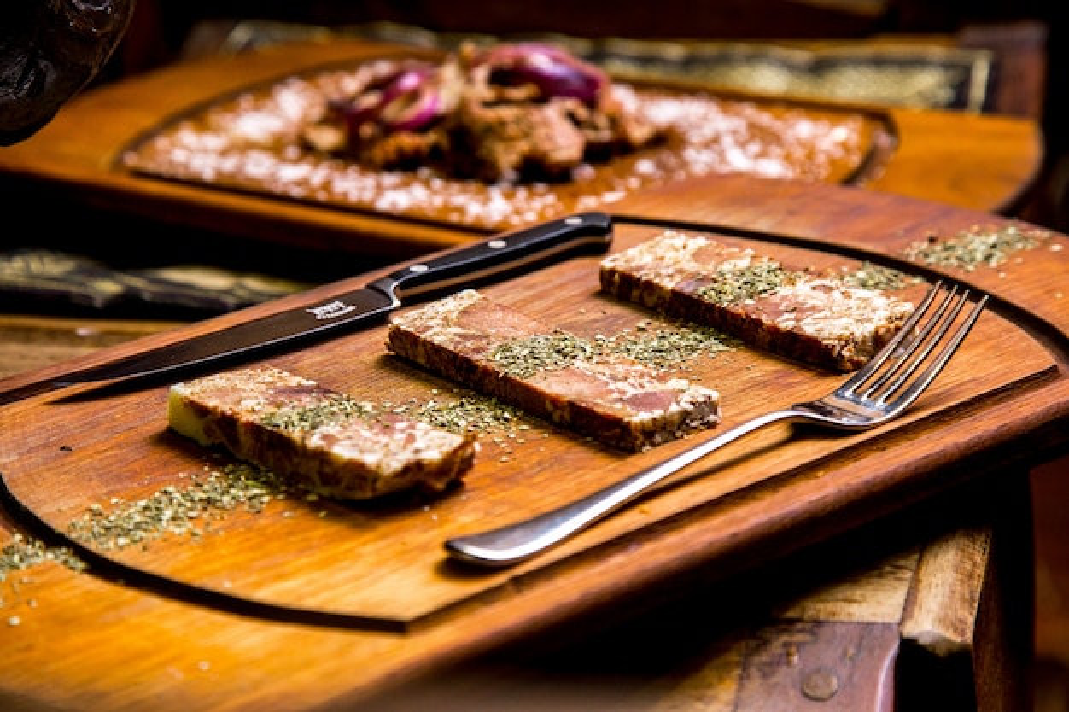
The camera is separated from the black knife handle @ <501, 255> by 0.79 meters.
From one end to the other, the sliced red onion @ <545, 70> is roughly 0.06 meters.
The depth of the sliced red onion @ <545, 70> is 1.08 meters.
